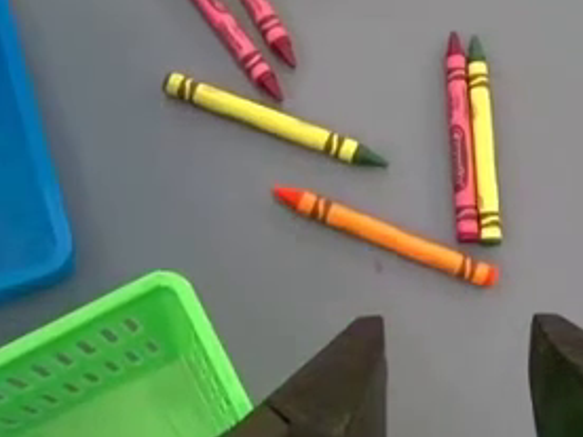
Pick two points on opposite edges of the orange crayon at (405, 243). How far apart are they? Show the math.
Actual size ≈ 9.1 cm
Endpoints: (274, 190), (496, 280)
Size in pixels = √((496 - 274)² + (280 - 190)²) = 240 px
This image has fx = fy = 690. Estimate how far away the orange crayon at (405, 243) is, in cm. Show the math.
Distance = focal length × actual size / size in pixels = 690 × 9.1 / 240 = 26.2 cm
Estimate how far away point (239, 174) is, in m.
0.27
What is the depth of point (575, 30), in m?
0.31
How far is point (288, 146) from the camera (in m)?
0.27
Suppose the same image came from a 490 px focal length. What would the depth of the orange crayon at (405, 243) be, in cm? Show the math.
Distance = focal length × actual size / size in pixels = 490 × 9.1 / 240 = 18.6 cm
